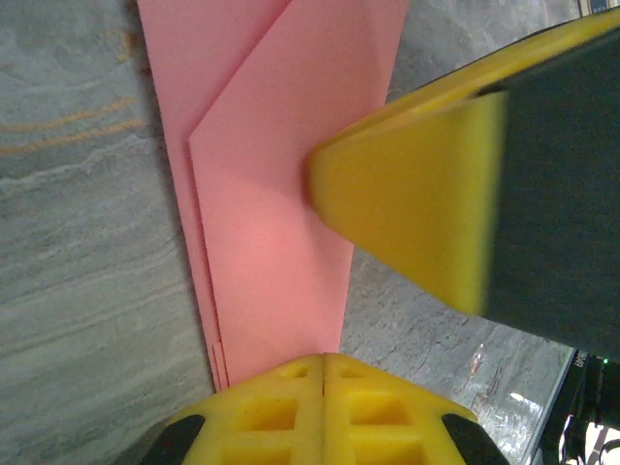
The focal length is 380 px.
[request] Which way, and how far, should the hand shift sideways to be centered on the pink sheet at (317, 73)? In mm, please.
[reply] 1 mm left.
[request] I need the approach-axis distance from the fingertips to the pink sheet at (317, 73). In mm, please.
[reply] 29 mm in the pointing direction.
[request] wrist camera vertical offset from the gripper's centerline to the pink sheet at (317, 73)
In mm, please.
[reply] Looks like 67 mm up.
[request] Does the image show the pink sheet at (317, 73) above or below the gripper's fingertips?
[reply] The pink sheet at (317, 73) appears above the gripper's fingertips in the image.
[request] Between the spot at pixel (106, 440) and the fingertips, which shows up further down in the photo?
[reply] The spot at pixel (106, 440) is further down in the photo.
